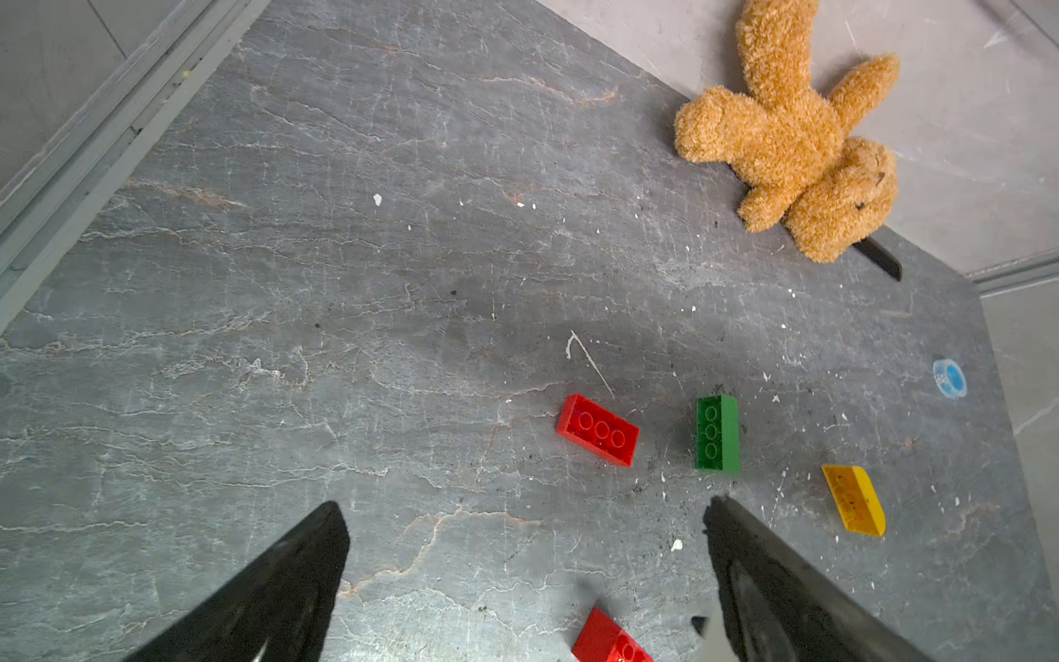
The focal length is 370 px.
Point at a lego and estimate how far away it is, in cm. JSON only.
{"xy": [590, 426], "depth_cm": 29.9}
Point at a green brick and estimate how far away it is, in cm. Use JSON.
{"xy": [718, 410], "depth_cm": 34.8}
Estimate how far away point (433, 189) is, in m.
0.333
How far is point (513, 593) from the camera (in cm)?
26.6
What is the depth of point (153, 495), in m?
0.215
